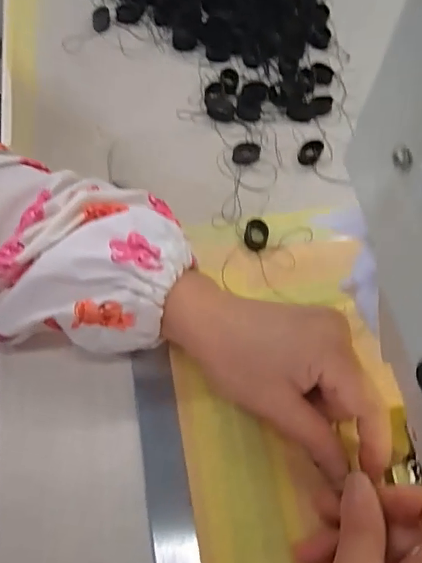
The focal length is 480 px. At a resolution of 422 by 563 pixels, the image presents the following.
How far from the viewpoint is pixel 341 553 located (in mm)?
202

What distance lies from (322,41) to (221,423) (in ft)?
1.126

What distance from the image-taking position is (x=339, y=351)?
225mm

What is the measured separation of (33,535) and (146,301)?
0.133 m

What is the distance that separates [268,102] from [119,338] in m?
0.236

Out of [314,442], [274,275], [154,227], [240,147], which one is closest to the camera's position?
[314,442]

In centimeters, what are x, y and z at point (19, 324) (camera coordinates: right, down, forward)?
(-9.8, 2.3, 24.7)

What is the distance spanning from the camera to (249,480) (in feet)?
0.833

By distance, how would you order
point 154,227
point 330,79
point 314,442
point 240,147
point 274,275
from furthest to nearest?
point 330,79 > point 240,147 > point 274,275 > point 154,227 > point 314,442

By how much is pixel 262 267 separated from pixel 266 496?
141 mm

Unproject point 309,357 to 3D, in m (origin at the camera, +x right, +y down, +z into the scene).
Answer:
(0.046, 0.036, 0.222)

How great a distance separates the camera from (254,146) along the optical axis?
1.173 ft

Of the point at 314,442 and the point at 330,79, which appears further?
the point at 330,79

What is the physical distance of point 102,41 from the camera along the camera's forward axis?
16.24 inches

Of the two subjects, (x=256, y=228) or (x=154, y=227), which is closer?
(x=154, y=227)

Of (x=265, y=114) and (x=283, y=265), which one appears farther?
(x=265, y=114)

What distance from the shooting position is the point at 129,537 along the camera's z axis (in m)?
0.247

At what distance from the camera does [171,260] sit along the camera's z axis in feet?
0.818

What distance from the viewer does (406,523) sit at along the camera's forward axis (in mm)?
215

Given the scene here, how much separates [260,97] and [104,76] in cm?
12.6

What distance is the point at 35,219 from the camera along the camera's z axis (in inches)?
9.56

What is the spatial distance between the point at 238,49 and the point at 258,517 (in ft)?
1.190

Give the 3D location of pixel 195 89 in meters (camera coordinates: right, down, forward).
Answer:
(-0.012, -0.152, 0.392)
